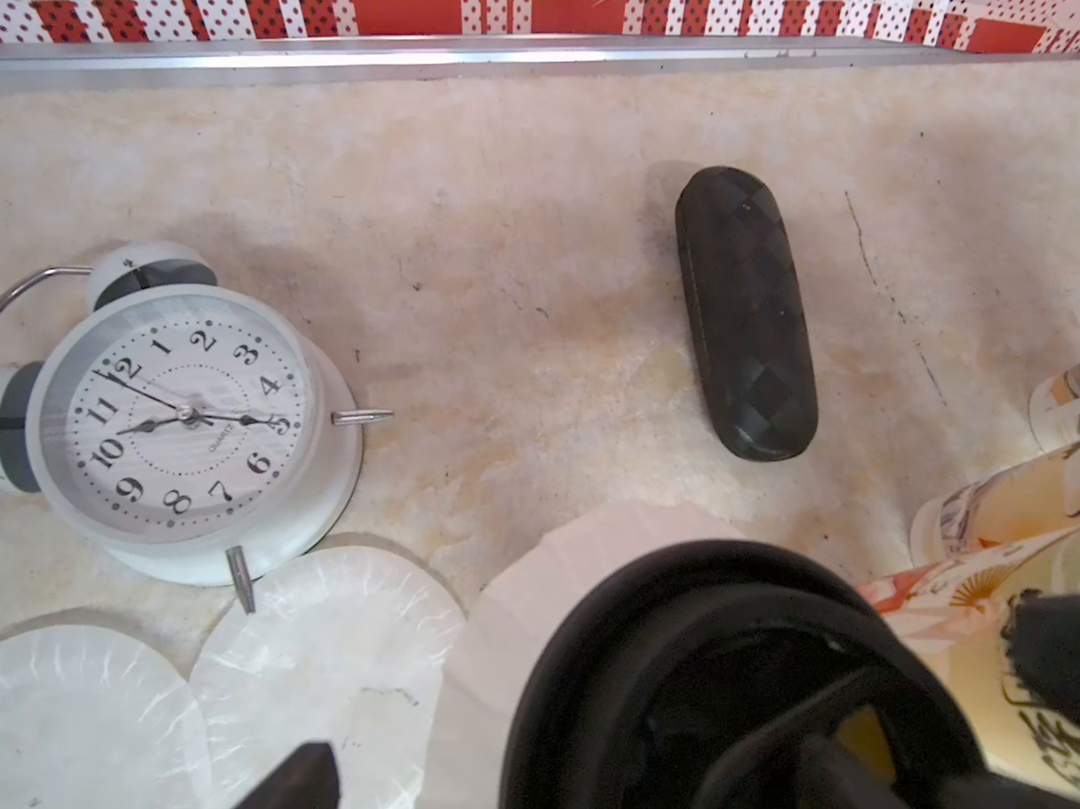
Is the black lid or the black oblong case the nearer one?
black lid
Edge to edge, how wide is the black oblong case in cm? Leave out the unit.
6.2
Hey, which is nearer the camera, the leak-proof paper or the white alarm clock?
leak-proof paper
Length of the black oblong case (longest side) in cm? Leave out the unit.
16.0
